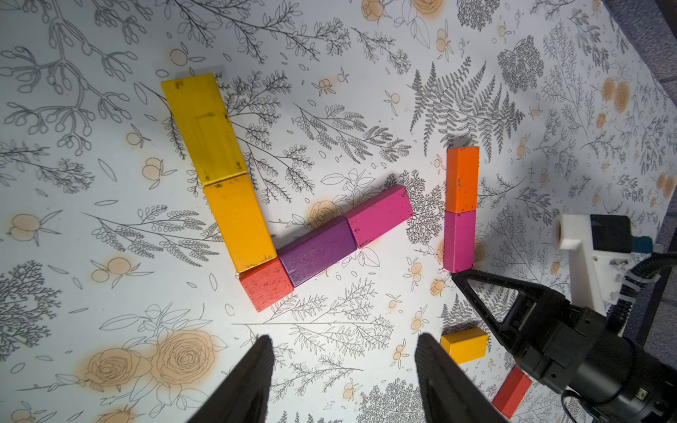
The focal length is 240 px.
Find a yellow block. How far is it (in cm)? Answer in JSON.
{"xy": [231, 196], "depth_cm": 15.8}
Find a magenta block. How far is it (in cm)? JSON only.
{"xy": [384, 210], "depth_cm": 20.6}
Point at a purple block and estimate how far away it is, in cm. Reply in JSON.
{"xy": [309, 254], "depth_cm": 18.6}
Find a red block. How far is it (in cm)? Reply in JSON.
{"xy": [511, 394], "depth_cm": 33.1}
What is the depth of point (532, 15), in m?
0.255
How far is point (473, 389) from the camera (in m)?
0.067
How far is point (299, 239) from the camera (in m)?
0.190
